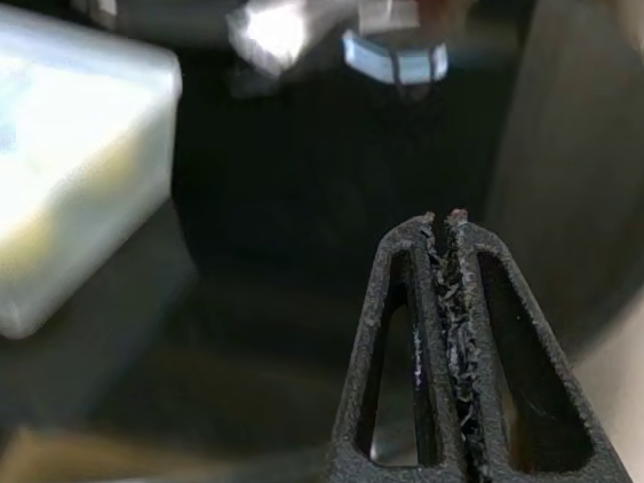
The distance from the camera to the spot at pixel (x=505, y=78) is 62.6 centimetres.
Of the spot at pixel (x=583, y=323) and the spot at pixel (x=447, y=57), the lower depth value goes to the spot at pixel (x=583, y=323).
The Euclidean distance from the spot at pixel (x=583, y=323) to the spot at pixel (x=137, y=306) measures 25.9 centimetres.
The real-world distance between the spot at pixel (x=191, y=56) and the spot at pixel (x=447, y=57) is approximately 21.7 centimetres.
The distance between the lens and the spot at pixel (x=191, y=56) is 61.2 centimetres.
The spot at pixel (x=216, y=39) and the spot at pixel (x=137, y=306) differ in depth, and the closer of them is the spot at pixel (x=137, y=306).
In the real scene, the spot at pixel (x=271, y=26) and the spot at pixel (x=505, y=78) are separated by 20.2 centimetres, point to point.
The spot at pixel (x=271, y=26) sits 62.8 centimetres from the camera.
